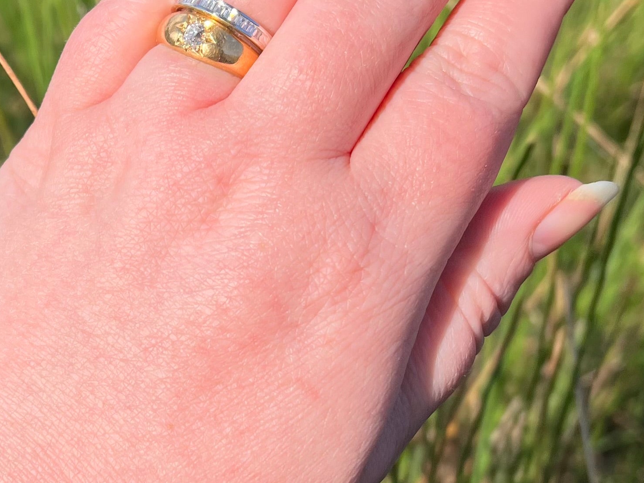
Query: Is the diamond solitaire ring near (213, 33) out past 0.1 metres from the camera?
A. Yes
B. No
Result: A. Yes
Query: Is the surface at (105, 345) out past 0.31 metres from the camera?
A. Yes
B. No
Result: B. No
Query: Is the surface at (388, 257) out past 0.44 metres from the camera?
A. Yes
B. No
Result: B. No
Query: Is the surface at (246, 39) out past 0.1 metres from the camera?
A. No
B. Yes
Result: B. Yes
